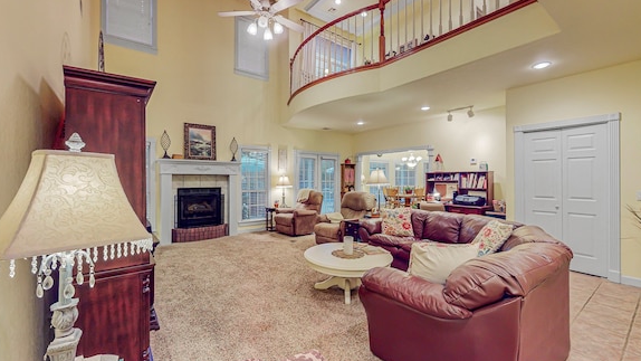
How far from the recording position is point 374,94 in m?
4.80

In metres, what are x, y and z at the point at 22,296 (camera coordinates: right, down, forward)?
(-1.30, 0.51, 1.21)

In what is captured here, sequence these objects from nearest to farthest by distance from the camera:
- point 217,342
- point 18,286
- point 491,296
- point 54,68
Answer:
point 18,286 < point 491,296 < point 54,68 < point 217,342

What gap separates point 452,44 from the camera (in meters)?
3.67

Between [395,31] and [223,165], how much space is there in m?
5.84

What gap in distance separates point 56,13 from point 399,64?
12.8ft

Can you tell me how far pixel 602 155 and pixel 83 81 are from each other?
551cm

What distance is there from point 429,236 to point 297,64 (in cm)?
490

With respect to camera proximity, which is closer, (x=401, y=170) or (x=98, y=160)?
(x=98, y=160)

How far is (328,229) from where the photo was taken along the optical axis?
5066 millimetres

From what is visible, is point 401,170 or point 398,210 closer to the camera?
point 398,210

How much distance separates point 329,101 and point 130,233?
4745 millimetres

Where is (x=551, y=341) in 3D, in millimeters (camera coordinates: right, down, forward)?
(1421, 993, 1794)

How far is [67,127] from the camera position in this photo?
1515 mm

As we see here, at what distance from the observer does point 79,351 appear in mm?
1569

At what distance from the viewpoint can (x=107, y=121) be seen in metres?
1.60

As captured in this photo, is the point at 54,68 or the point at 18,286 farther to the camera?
the point at 54,68

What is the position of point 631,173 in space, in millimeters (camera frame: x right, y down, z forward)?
(3863, -83, 3644)

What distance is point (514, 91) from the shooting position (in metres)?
4.58

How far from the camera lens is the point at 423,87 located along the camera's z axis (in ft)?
14.5

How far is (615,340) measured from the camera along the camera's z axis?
2369 millimetres

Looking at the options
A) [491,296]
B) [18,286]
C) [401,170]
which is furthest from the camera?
[401,170]

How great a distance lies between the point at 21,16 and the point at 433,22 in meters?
7.59
